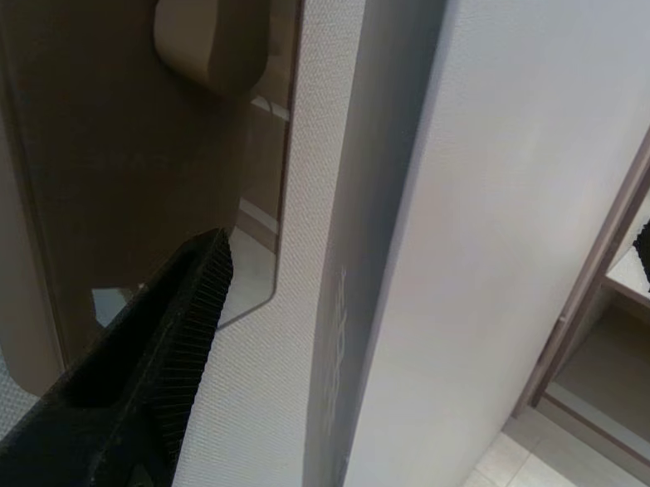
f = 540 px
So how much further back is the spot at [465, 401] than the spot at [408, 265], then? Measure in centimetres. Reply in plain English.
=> Looks like 33.9 centimetres.
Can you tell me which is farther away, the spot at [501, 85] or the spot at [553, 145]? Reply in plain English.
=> The spot at [553, 145] is further away.
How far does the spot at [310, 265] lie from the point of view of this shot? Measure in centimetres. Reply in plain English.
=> Its depth is about 22.8 centimetres.
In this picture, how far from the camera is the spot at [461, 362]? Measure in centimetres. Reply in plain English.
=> I'd estimate 52.9 centimetres.
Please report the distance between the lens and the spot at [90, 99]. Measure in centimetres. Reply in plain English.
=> I'd estimate 10.8 centimetres.
